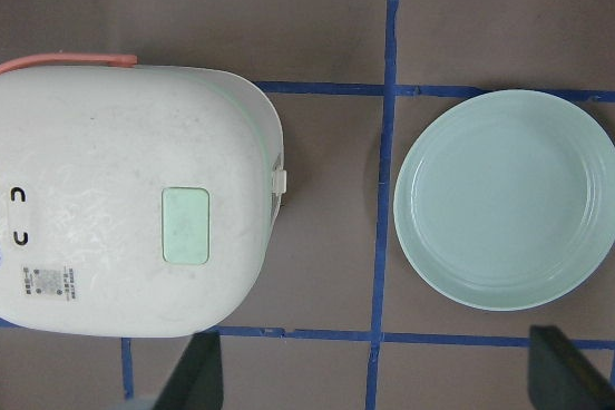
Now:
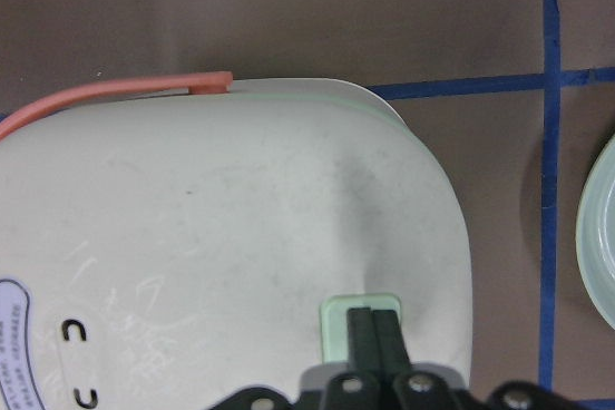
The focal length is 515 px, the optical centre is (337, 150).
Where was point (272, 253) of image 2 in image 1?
[136, 158]
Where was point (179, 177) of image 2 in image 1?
[88, 109]
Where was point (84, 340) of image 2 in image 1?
[23, 201]
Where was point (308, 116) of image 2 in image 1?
[166, 83]
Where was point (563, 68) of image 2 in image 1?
[397, 82]
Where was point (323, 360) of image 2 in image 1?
[162, 224]
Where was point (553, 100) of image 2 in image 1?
[389, 105]
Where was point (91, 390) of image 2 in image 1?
[24, 233]
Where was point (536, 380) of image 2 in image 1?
[370, 314]
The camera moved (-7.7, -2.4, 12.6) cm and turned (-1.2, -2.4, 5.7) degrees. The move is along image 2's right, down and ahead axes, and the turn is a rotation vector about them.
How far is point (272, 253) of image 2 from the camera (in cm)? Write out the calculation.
Same point in image 1: (136, 158)
Lens distortion: small
Without the rotation = (136, 158) rotated by (1.2, 2.4, -5.7) degrees = (162, 166)
Parallax in x = 162 - 272 = -110 px
Pixels from centre = 162 - 337 = -175 px
Depth = (focal length * move right - pixels from centre * move ahead) / parallax = (515 * (-7.7) - (-175) * 12.6) / (-110) = (-3965.5 - (-2205)) / (-110) = -1760.5 / (-110) = 16.0 cm
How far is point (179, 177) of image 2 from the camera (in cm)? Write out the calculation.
Same point in image 1: (88, 109)
Lens distortion: small
Without the rotation = (88, 109) rotated by (1.2, 2.4, -5.7) degrees = (110, 122)
Parallax in x = 110 - 179 = -69 px
Pixels from centre = 110 - 337 = -227 px
Depth = (focal length * move right - pixels from centre * move ahead) / parallax = (515 * (-7.7) - (-227) * 12.6) / (-69) = (-3965.5 - (-2860.2)) / (-69) = -1105.3 / (-69) = 16.0 cm
